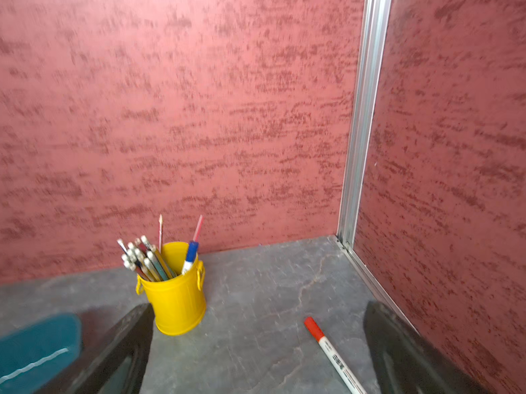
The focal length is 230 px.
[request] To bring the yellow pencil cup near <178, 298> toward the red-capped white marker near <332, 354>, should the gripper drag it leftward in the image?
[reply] no
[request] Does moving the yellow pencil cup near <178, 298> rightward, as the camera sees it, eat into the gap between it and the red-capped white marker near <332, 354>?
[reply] yes
